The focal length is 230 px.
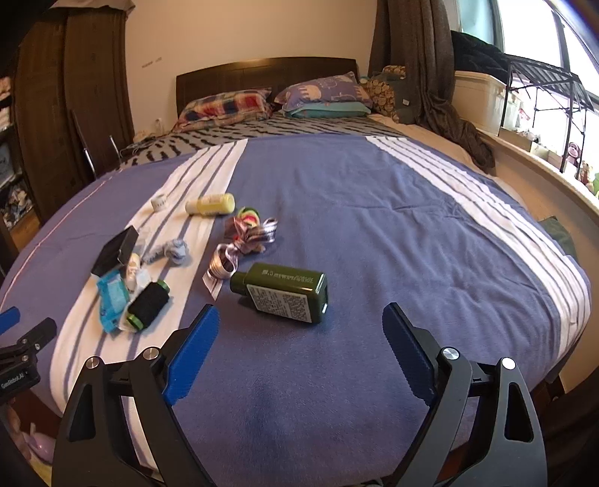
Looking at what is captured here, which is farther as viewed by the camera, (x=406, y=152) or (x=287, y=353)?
(x=406, y=152)

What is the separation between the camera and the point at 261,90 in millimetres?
1380

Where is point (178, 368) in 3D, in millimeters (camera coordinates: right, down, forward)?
(-43, 43, 65)

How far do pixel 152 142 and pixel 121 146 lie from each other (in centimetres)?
46.5

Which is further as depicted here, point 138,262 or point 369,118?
point 369,118

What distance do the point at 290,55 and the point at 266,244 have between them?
73.08 inches

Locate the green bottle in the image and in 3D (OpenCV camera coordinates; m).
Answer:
[285, 290], at (-0.010, 0.032, 0.166)

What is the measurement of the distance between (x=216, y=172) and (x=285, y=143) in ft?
0.926

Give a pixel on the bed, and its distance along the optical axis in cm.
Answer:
(412, 232), 29.4 cm

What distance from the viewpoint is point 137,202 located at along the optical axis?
1.433 feet

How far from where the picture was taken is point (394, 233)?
0.957ft

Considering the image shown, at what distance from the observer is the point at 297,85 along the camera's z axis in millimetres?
1292

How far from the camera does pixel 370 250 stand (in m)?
0.258

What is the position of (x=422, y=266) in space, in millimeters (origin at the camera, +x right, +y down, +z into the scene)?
(141, 22, 237)

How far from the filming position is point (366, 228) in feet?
0.982

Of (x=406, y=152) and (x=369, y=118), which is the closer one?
(x=406, y=152)

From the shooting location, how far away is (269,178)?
45.5 centimetres

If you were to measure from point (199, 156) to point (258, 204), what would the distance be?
491 mm

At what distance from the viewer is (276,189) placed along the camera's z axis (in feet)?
1.330
